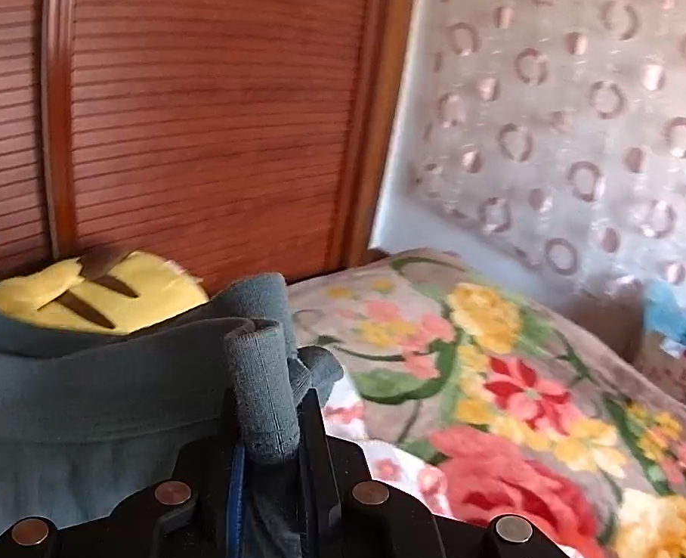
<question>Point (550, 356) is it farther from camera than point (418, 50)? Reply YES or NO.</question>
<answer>NO</answer>
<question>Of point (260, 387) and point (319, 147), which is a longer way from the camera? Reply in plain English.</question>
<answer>The farther one is point (319, 147).</answer>
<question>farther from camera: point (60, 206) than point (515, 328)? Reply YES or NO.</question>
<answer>NO</answer>
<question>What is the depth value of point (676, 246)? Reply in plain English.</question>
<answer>Close to 139.5 cm.</answer>
